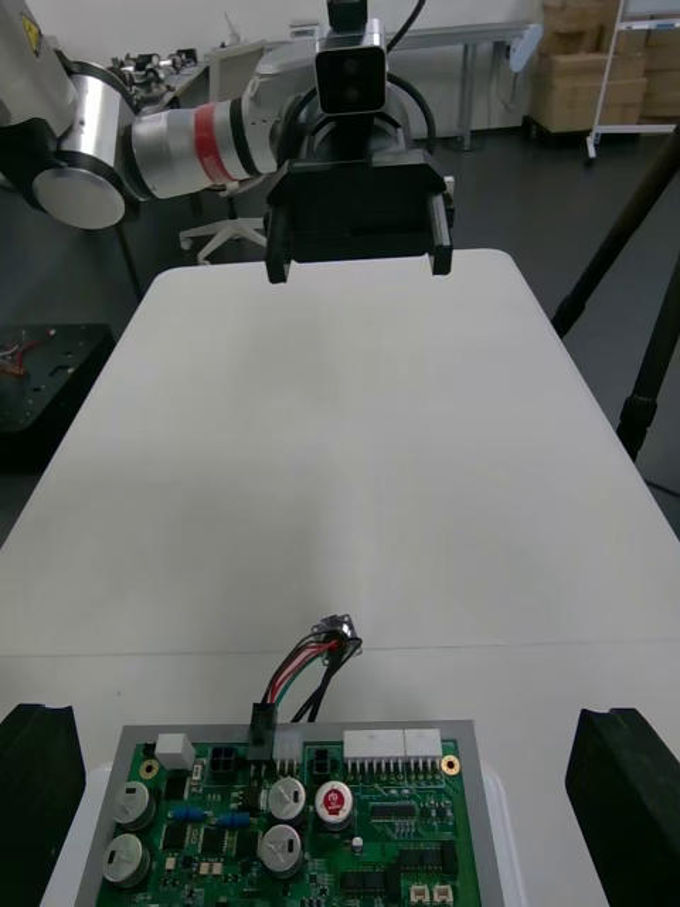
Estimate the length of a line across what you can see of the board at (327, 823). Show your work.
True size ~ 15.6 cm
Edges: (152, 823), (469, 823)
Size in the image = 469 - 152 = 317 px
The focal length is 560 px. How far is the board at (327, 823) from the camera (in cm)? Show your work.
Distance from the camera = focal length * true size / size in the image = 560 * 15.6 / 317 = 27.6 cm
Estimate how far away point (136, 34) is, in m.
4.078
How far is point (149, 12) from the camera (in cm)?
399.1
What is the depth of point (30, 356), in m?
2.017
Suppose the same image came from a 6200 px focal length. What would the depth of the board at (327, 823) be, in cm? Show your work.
Distance from the camera = focal length * true size / size in the image = 6200 * 15.6 / 317 = 305.1 cm
